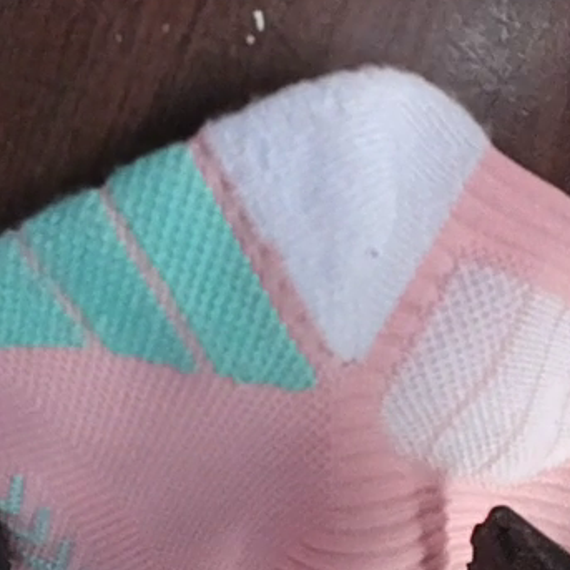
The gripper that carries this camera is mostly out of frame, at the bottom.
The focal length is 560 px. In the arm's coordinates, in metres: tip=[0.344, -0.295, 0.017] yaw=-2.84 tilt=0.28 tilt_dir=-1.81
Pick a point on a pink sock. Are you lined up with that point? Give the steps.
Pink sock: pixel (265, 364)
Going straight down, the gripper lands at: (239, 547)
Error right in the image ≈ 0.004 m
Error up in the image ≈ 0.039 m
Image right, in the arm's axes = (cos(yaw), sin(yaw)) = (cos(-2.84), sin(-2.84)) = (-0.955, -0.297)
Image up, in the arm's axes = (-sin(yaw), cos(yaw)) = (0.297, -0.955)
Move = error right × image right + error up × image up = 0.004 × (-0.955, -0.297) + 0.039 × (0.297, -0.955) = (0.008, -0.038) m
Target = tip + move = (0.344, -0.295) + (0.008, -0.038) = (0.352, -0.333) m
Distance to move = √(0.008² + (-0.038)²) = 0.039 m
Lined up (within 0.02 m)? 0.039 ≥ 0.02, so no
